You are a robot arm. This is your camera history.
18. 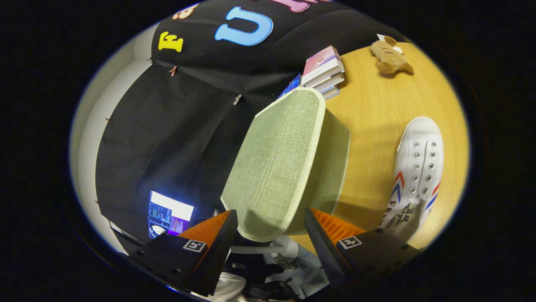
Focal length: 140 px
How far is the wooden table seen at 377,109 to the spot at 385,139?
approximately 9.7 cm
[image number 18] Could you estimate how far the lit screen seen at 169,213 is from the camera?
approximately 61.6 cm
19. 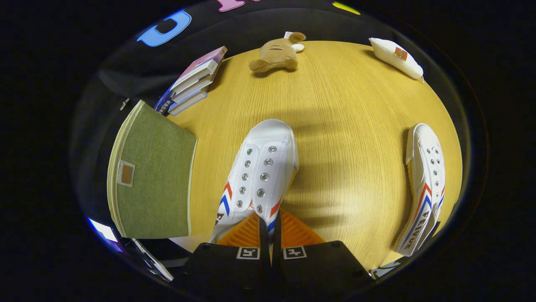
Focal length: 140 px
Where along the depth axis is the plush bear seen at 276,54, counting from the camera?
approximately 24.5 cm
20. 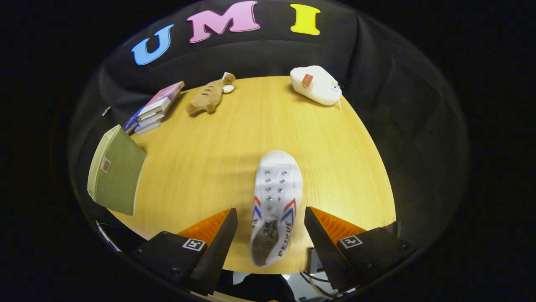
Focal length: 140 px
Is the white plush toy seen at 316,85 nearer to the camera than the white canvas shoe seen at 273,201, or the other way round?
the white canvas shoe
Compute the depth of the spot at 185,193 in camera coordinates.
approximately 25.7 cm
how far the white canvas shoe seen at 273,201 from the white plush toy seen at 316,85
approximately 37.6 cm
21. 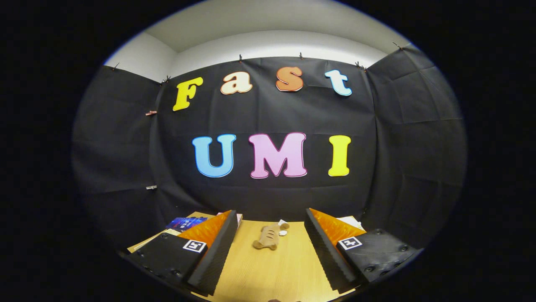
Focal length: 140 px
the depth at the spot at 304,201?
approximately 86.2 cm
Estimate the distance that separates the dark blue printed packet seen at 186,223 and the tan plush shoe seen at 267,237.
approximately 50.7 cm
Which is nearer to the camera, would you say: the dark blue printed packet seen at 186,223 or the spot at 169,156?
the dark blue printed packet seen at 186,223
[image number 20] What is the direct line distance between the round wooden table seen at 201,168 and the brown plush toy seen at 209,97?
approximately 28.6 cm
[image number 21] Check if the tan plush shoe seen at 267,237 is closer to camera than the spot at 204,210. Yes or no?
yes
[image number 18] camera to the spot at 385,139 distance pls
approximately 20.2 cm
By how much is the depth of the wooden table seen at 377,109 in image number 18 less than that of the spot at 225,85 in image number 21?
62.8 cm
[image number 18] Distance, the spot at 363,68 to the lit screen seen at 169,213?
approximately 127.2 cm
